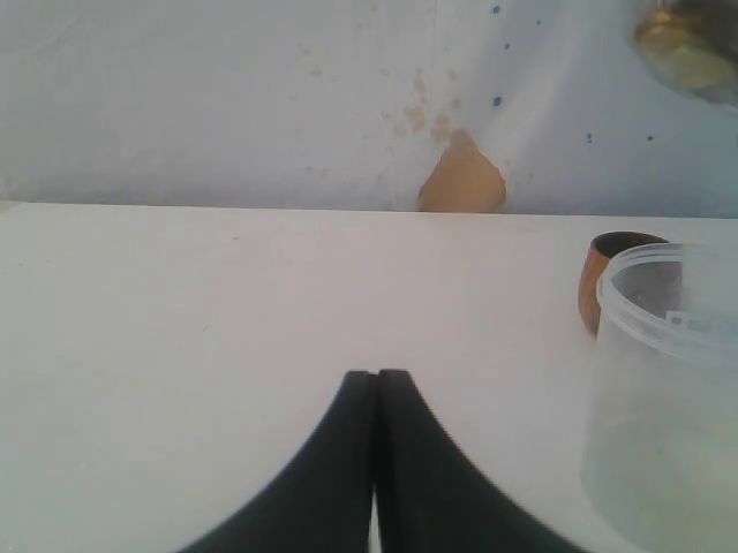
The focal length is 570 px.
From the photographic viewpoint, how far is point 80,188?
798mm

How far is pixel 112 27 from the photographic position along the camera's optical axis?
27.34 inches

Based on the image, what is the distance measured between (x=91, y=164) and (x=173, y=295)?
0.341m

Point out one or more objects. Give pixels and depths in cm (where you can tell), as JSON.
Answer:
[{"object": "frosted cup", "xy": [667, 398], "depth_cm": 25.1}, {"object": "wooden cup", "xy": [590, 286]}]

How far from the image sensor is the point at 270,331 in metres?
0.487

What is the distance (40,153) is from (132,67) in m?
0.190

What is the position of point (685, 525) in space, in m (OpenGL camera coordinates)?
(0.157, -0.136, -0.284)

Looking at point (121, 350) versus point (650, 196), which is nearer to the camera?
point (121, 350)

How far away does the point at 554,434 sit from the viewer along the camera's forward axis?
0.370 m

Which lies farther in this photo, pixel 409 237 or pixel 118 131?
pixel 118 131

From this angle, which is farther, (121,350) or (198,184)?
(198,184)

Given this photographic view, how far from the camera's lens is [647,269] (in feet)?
1.105

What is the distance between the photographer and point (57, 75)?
0.727 metres

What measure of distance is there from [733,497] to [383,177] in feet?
1.823

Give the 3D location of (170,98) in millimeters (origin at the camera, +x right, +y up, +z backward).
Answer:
(-252, 195, -728)

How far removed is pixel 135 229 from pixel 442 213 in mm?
383

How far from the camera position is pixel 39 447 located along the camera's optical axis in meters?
0.366

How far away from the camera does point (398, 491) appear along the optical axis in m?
0.075
